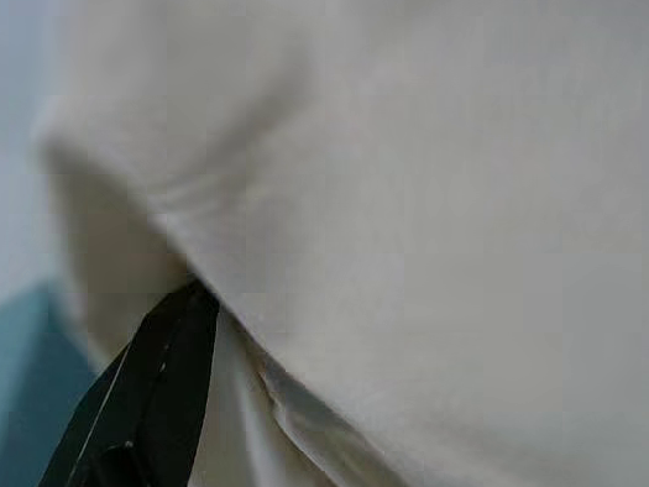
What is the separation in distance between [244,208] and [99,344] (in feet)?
0.12

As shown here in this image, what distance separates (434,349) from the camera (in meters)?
0.07

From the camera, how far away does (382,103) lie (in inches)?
2.67

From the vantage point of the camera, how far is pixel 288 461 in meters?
0.10

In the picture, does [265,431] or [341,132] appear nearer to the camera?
[341,132]

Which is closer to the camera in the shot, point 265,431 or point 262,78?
point 262,78

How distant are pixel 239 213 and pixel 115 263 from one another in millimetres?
22

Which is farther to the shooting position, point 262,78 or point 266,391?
point 266,391

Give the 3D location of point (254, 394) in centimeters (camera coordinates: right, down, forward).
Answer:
(-1.3, 2.8, 9.3)

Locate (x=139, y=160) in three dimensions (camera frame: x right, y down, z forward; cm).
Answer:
(-2.7, -1.2, 7.3)

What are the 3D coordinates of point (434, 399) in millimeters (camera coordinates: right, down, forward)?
(17, 24, 76)

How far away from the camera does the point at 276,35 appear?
6.7 centimetres

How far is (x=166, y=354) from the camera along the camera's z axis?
76mm

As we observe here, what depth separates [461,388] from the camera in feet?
0.24

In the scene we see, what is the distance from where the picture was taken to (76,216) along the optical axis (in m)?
0.08

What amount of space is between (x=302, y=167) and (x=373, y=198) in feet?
0.04

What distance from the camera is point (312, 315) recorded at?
0.08 m

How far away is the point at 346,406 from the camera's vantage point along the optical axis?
8.6cm

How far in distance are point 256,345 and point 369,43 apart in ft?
0.17

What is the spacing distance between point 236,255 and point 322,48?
0.03 m
